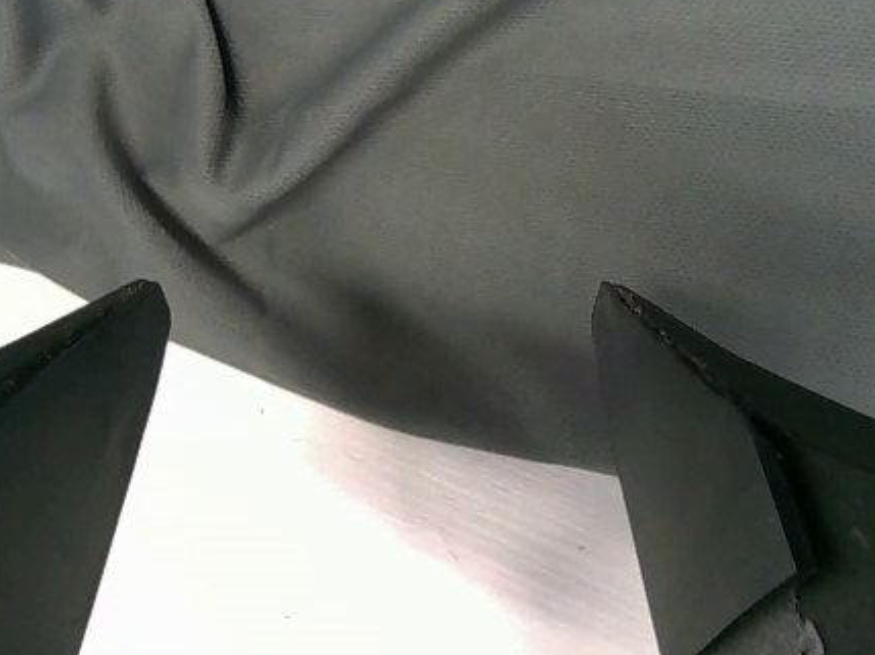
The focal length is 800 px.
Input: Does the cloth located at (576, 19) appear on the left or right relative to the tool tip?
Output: Right, no doubt.
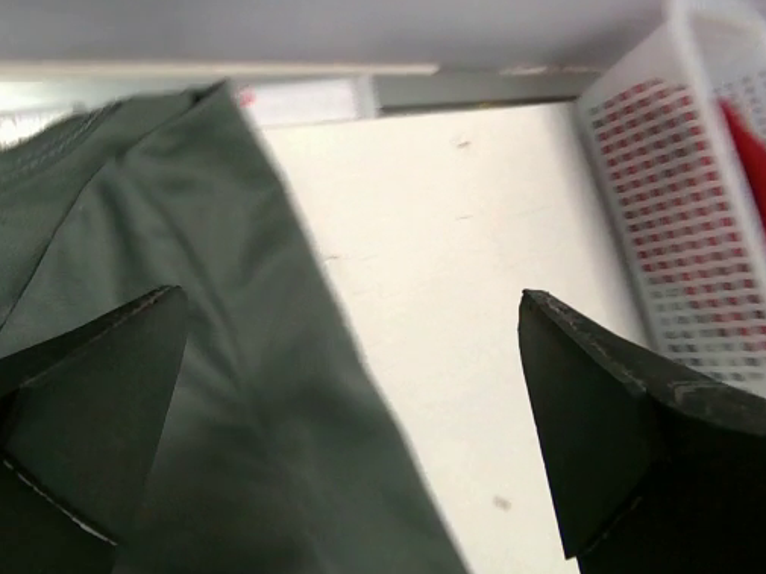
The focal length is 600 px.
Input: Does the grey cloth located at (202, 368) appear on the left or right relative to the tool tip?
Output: Left, no doubt.
